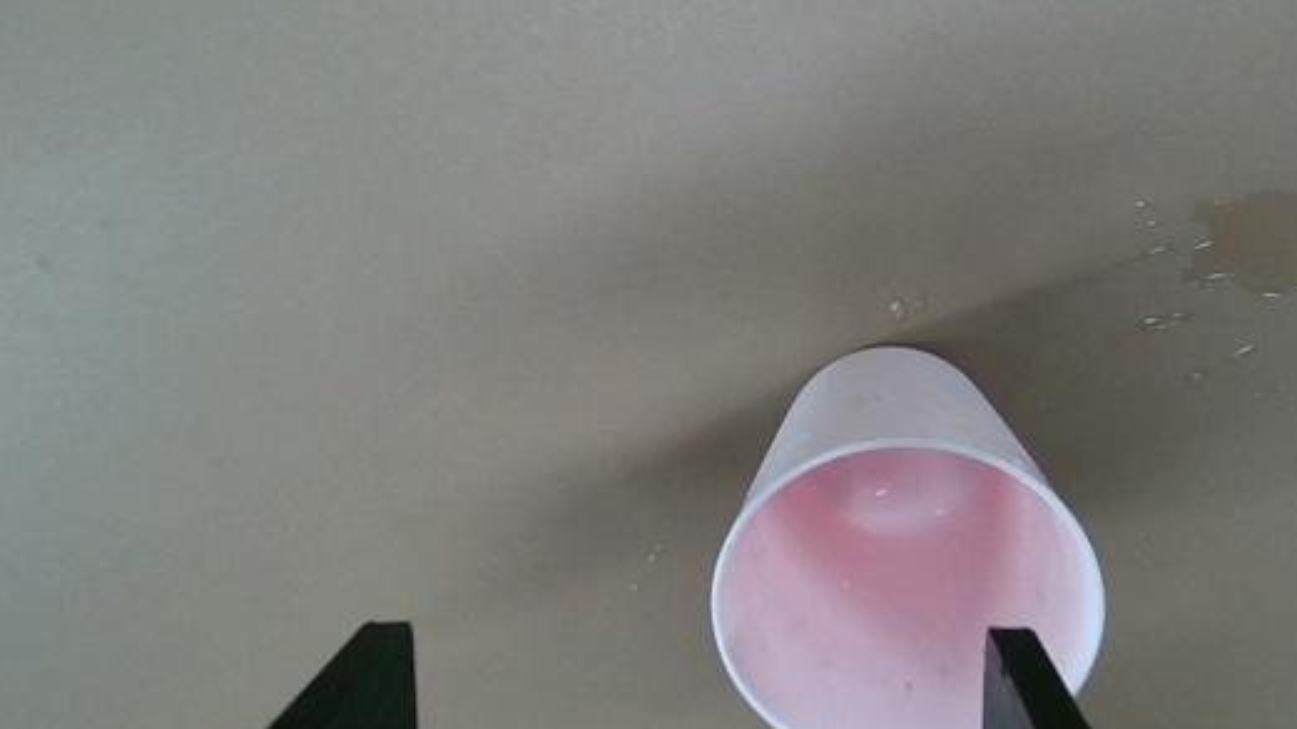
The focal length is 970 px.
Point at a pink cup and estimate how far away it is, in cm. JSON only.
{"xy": [897, 533], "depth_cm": 26.5}
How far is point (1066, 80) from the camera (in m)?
0.239
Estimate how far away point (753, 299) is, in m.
0.259
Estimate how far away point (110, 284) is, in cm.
26.8
